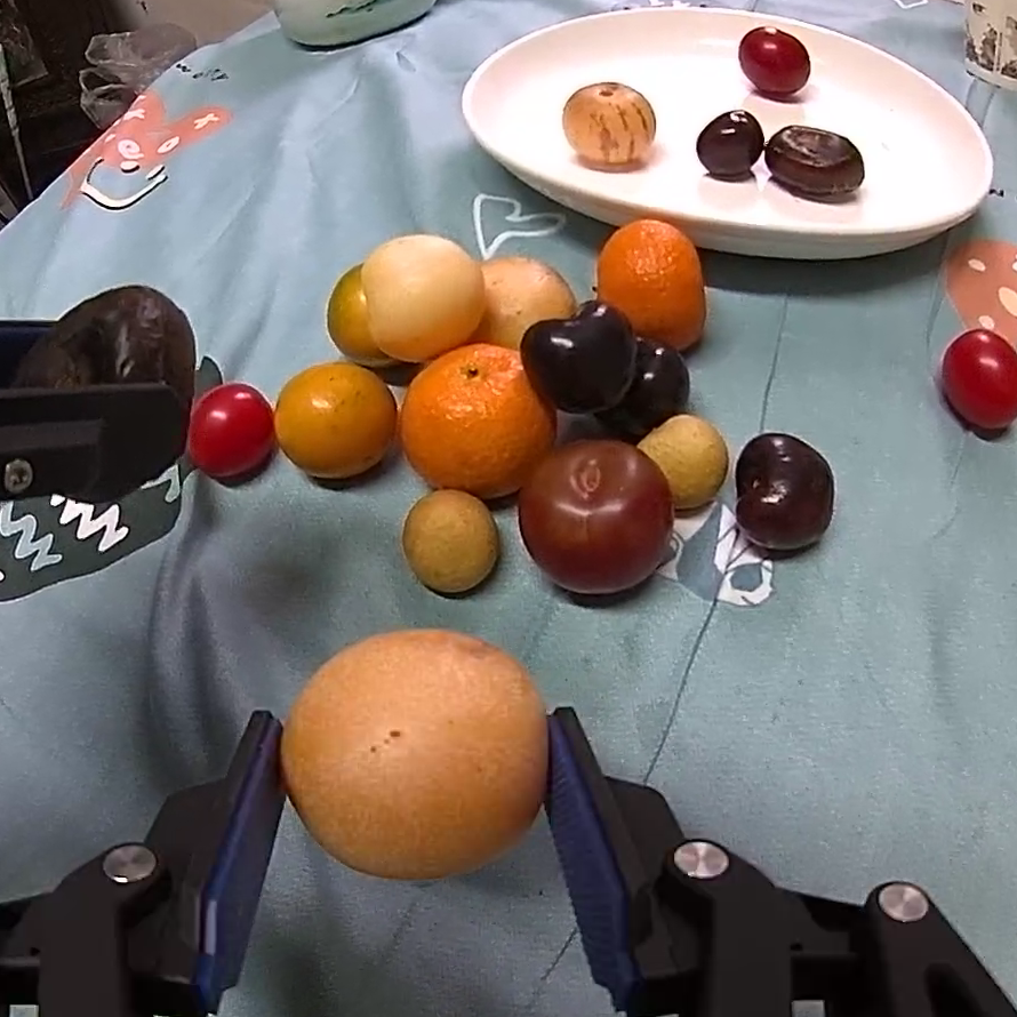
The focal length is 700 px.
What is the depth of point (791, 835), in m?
0.14
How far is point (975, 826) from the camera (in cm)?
12.6
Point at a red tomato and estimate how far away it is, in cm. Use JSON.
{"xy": [233, 421], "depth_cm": 22.4}
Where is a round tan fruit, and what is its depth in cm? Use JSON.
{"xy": [417, 735], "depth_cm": 9.8}
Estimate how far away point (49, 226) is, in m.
0.39
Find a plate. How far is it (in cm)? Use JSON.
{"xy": [926, 152], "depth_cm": 23.0}
